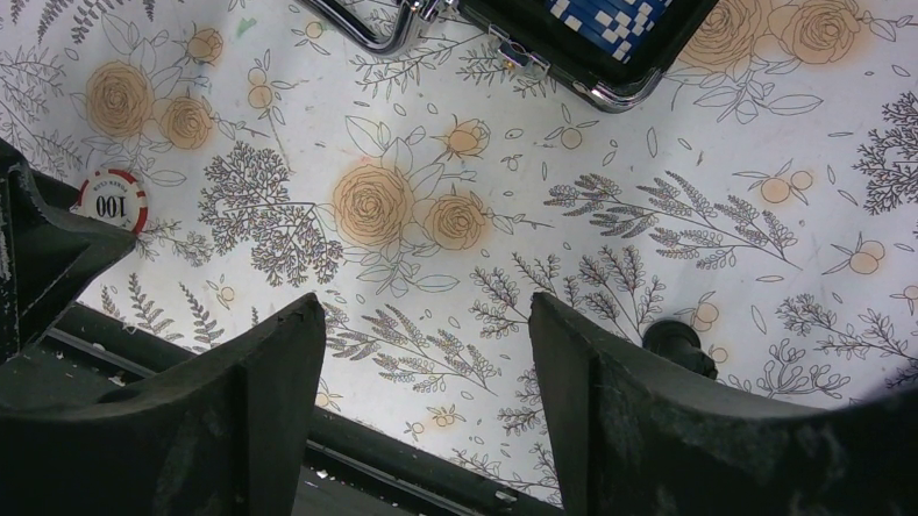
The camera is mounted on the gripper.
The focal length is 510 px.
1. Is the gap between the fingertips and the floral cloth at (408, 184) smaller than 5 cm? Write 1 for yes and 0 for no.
0
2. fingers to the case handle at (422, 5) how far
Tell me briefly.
12.5 cm.
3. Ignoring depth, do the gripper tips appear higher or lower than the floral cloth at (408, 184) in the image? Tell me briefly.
The gripper tips are lower in the image.
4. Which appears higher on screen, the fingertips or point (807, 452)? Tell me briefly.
In the photo, the fingertips appear higher than point (807, 452).
